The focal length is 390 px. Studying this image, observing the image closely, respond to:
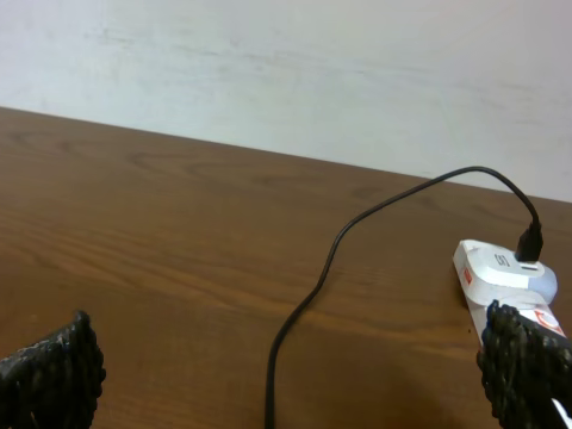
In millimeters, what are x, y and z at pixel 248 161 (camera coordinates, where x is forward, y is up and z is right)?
(585, 80, -57)

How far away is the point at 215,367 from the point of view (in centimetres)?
27.9

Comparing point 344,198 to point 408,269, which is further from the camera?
point 344,198

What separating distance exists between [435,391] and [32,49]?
0.74 metres

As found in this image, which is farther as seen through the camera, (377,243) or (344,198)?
(344,198)

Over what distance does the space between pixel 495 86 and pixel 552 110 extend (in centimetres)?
8.7

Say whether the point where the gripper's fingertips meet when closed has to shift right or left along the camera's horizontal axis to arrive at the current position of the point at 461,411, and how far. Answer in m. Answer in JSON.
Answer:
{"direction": "right", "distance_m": 0.121}

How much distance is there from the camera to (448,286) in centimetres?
37.4

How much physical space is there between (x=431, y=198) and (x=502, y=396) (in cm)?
47.4

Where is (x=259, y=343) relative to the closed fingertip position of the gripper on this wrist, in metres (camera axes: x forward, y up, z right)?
(0.205, -0.066, -0.020)

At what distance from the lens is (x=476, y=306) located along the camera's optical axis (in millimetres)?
342

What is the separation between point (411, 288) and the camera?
1.204 feet

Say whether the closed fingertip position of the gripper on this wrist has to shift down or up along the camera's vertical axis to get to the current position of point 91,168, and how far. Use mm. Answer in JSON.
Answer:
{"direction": "up", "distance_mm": 97}

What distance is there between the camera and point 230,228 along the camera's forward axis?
431mm

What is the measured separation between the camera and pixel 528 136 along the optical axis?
0.56 m

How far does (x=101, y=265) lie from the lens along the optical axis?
0.36 m

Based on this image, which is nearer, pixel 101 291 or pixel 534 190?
pixel 101 291

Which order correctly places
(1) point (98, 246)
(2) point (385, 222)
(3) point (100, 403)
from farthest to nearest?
(2) point (385, 222) > (1) point (98, 246) > (3) point (100, 403)

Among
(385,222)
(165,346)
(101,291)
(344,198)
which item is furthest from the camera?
(344,198)

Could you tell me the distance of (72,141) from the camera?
0.60 metres

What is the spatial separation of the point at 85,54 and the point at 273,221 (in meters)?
0.43

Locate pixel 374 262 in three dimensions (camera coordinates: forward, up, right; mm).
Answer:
(397, -49, 91)

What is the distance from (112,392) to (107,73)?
1.741ft

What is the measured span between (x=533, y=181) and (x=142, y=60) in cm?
63.0

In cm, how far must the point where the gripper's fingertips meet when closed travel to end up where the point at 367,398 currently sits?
20.4

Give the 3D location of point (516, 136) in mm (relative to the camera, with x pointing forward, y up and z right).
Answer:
(558, 113, 334)

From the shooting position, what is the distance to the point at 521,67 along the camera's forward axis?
51.5cm
